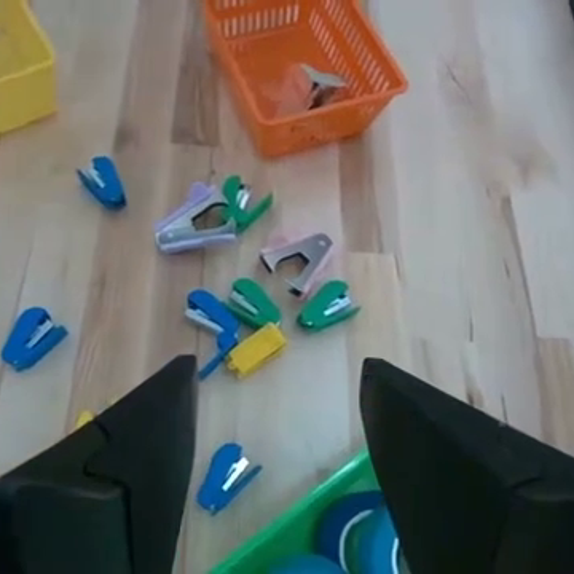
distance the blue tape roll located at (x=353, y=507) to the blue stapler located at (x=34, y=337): 212 mm
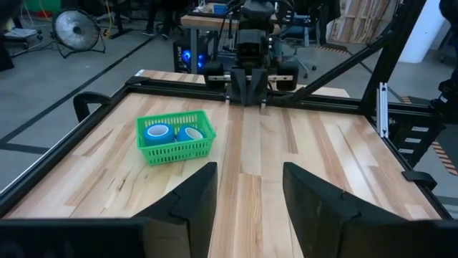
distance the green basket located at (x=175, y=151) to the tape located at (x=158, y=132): 60 mm
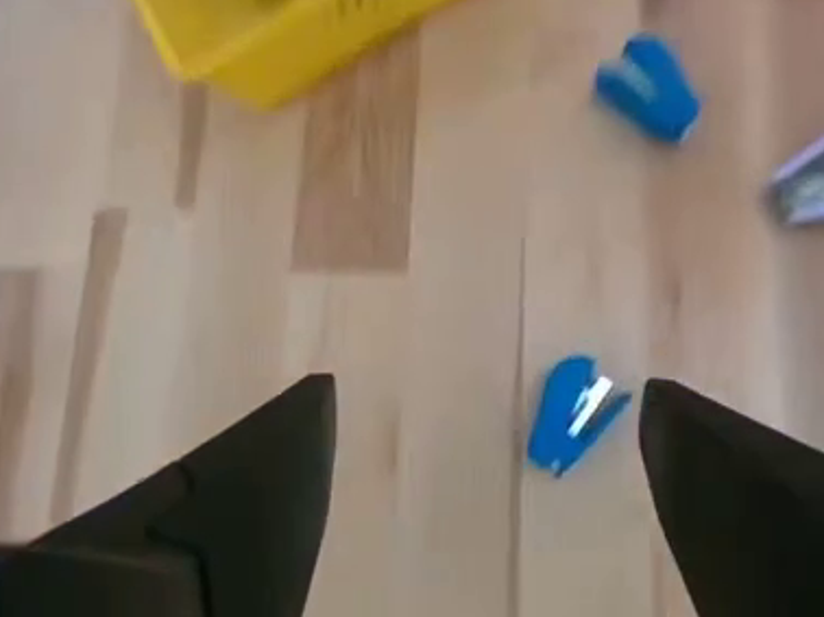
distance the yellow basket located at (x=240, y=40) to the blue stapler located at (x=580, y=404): 167 mm
